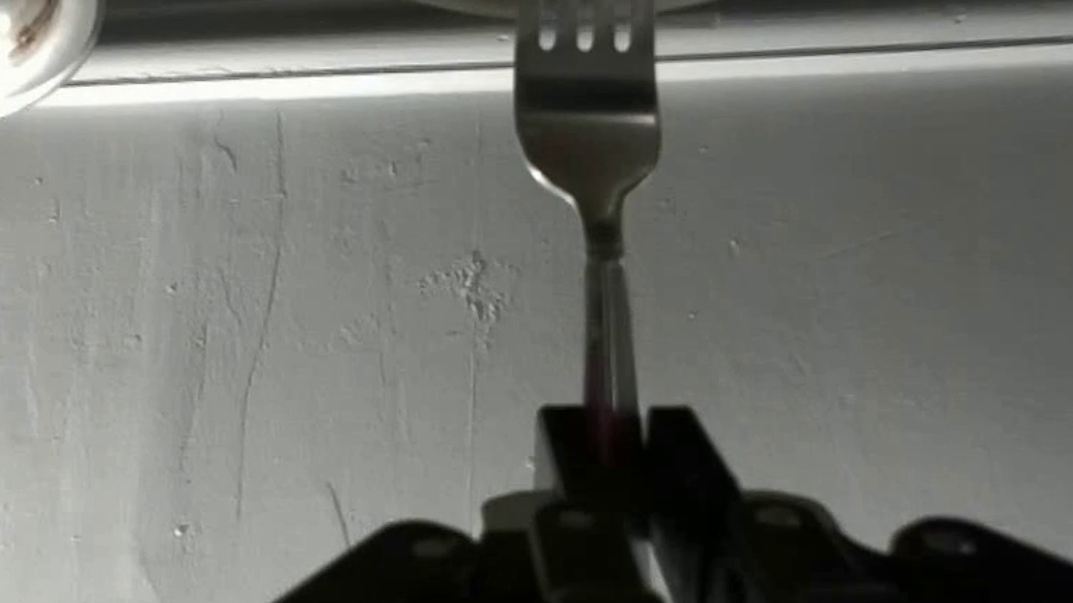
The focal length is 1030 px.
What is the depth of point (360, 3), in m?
0.465
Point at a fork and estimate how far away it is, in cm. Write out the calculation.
Position in the image: (588, 97)
Opposite edges: (523, 151), (658, 151)
Apparent span = 658 - 523 = 135 px
True span ≈ 2.4 cm
Distance = focal length × true span / apparent span = 1030 × 2.4 / 135 = 18.3 cm
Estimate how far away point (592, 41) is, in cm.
18.2
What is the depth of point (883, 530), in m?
0.398
